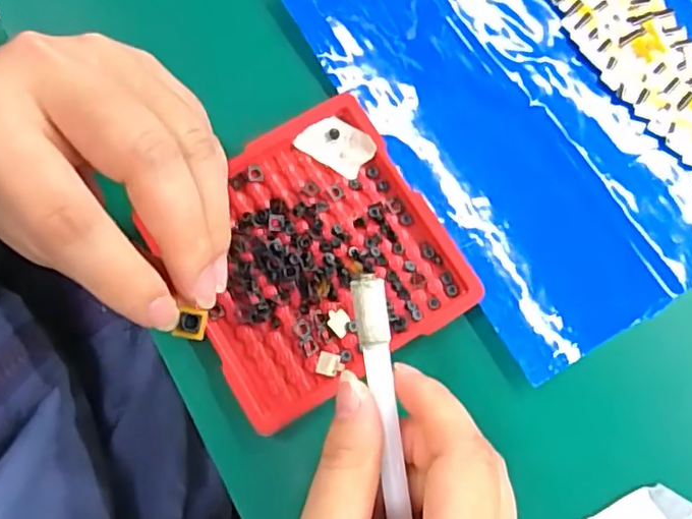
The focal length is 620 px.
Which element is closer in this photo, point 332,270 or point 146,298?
point 146,298

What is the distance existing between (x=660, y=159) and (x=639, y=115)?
0.81 inches

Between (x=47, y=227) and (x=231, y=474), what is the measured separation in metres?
0.123

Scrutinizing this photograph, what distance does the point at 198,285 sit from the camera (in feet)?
0.580

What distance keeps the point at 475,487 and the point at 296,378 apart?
89 mm

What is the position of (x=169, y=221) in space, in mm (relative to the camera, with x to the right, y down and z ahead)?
(-47, -10, 168)

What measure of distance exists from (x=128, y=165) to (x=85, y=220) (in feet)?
0.060

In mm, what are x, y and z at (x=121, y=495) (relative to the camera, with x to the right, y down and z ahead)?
(-104, 109, 290)

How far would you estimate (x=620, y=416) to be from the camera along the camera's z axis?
234 millimetres

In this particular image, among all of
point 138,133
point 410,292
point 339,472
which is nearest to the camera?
point 138,133

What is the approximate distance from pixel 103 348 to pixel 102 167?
16.7 centimetres

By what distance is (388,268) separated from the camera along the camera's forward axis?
24.5 cm

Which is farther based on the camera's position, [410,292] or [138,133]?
[410,292]

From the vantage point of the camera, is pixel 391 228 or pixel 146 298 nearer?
pixel 146 298

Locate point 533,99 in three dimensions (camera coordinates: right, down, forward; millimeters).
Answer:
(80, -68, 265)

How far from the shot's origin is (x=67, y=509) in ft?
0.866

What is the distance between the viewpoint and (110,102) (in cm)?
16.2

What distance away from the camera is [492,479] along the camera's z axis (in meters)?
0.171

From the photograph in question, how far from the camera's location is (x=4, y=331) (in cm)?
27.0

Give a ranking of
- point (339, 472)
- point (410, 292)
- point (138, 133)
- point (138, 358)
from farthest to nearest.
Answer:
point (138, 358)
point (410, 292)
point (339, 472)
point (138, 133)

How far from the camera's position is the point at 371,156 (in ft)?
0.828

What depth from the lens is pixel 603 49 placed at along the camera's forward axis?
10.38 inches

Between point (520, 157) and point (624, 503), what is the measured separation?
14.2cm
